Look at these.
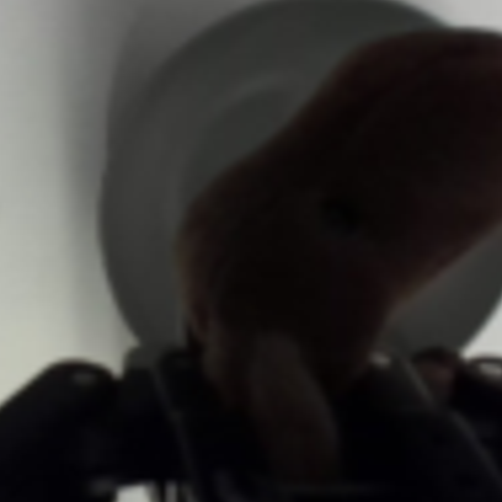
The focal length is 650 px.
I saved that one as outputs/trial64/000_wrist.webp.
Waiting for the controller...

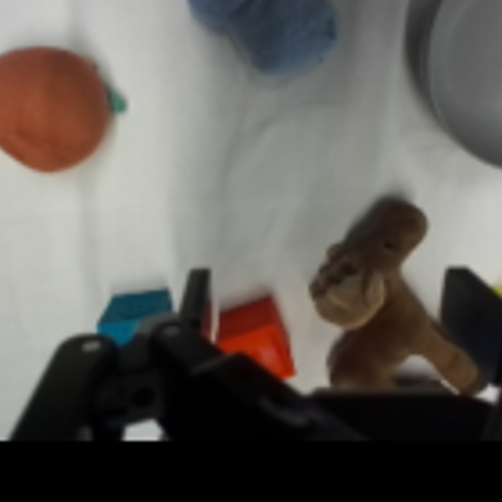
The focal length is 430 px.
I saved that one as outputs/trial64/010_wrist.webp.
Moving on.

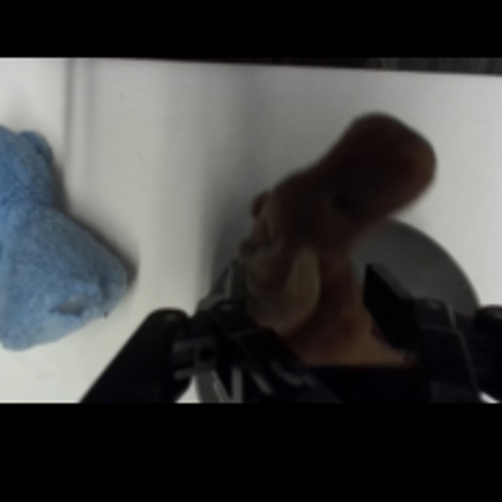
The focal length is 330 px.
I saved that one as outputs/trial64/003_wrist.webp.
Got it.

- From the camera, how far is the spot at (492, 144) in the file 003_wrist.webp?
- 0.255 m
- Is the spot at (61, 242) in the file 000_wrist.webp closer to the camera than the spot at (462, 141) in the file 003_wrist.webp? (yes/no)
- no
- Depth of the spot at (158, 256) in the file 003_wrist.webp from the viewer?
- 0.253 m
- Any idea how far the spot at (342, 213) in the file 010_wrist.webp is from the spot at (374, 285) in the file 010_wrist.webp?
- 0.077 m
